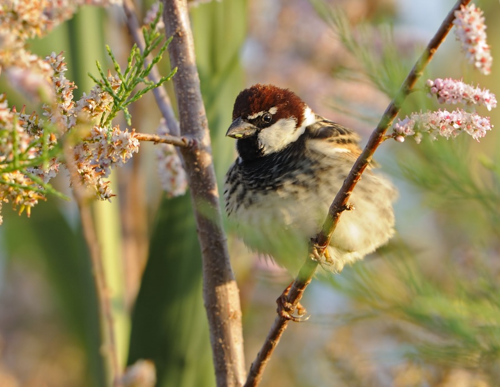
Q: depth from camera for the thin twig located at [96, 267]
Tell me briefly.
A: 0.349 metres.
